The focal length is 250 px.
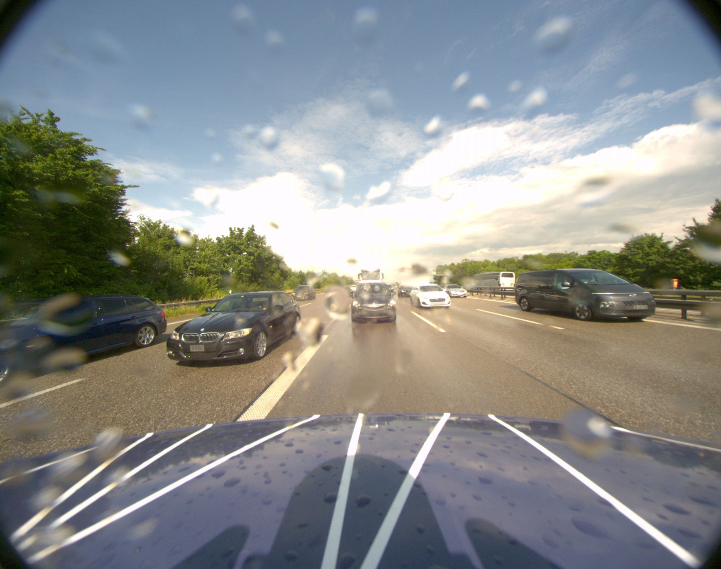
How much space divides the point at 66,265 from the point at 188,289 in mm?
7009

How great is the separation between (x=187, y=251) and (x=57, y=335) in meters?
23.0

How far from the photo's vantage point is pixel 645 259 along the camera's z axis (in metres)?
32.7

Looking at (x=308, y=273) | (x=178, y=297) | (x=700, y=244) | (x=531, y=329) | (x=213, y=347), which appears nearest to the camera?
(x=213, y=347)

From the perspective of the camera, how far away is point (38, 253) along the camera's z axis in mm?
10993

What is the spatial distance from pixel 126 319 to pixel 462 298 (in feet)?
75.8

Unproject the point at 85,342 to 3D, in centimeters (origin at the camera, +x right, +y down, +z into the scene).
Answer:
(-574, 114, 526)

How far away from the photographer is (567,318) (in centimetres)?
964

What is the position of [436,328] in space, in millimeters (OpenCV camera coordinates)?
(2654, 1471, 8993)

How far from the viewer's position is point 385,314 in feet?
32.4

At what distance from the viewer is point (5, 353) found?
415 cm

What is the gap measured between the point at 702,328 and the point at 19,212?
25563 mm

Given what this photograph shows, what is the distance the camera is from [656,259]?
97.7ft

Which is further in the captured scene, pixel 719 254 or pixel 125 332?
pixel 719 254

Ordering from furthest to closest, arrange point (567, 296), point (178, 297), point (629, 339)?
1. point (178, 297)
2. point (567, 296)
3. point (629, 339)

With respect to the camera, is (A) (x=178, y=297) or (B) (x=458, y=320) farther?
(A) (x=178, y=297)

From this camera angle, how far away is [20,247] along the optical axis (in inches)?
407

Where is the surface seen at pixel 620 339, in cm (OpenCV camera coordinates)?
(676, 138, 661)

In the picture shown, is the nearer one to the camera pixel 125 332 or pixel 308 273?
pixel 125 332

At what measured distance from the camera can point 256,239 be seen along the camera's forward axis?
33.5m

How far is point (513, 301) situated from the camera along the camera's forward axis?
13120mm

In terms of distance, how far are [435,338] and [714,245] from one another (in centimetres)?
3797

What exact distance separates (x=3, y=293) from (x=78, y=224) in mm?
3756
